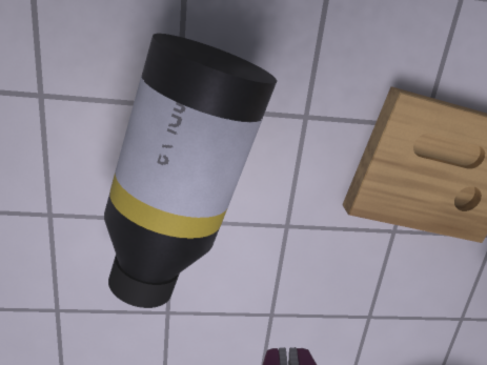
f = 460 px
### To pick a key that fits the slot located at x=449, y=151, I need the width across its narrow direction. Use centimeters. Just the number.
1.2

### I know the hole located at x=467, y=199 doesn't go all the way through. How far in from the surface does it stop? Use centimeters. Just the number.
0.6

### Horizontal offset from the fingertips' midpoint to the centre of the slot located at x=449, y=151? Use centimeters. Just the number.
9.7

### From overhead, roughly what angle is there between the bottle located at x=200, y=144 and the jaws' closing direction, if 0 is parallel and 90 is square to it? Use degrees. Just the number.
69

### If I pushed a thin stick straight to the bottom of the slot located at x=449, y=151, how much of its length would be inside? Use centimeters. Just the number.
0.4

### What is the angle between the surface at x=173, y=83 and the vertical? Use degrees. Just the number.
58

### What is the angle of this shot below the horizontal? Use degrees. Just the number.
64

